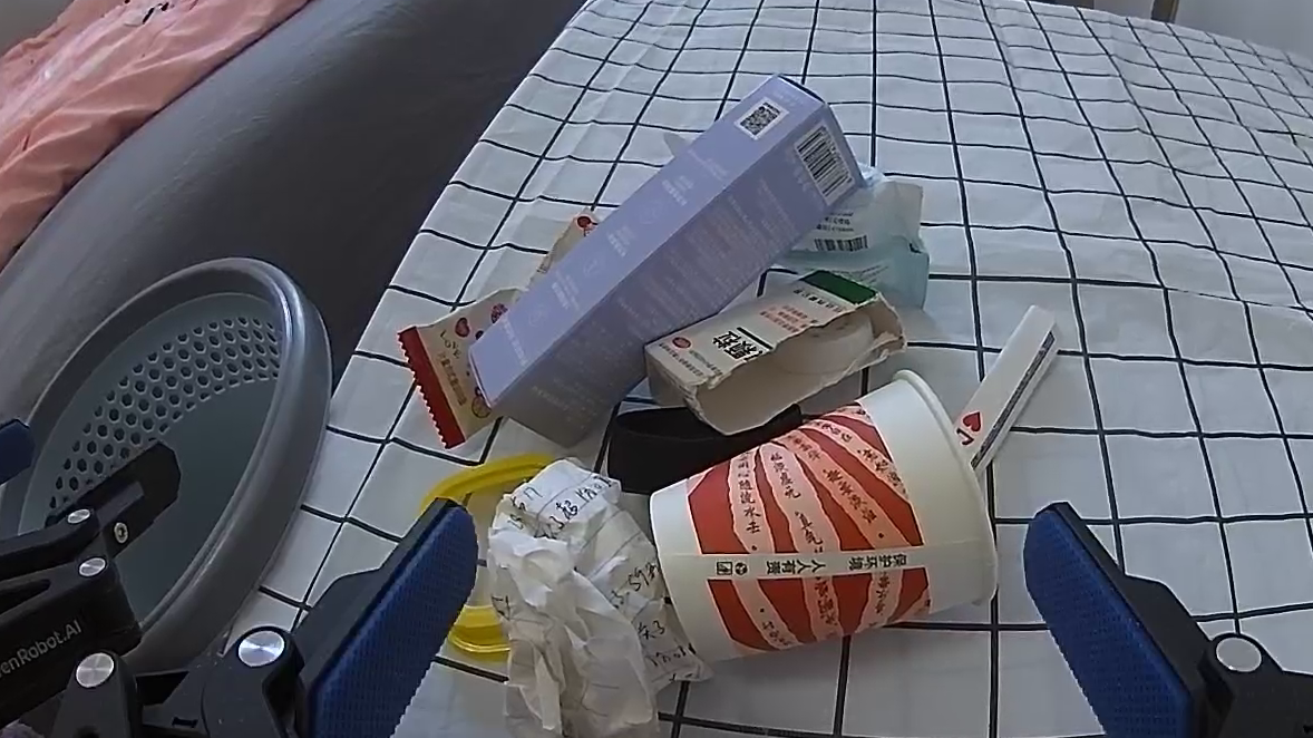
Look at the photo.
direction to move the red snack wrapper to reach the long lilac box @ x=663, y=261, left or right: right
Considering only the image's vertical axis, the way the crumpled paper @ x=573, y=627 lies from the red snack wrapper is down.
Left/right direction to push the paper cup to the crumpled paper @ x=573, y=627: left.
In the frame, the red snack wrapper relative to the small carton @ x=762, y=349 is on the left.
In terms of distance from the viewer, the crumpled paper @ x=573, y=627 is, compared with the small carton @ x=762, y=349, closer.
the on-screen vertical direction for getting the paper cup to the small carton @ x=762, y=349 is up
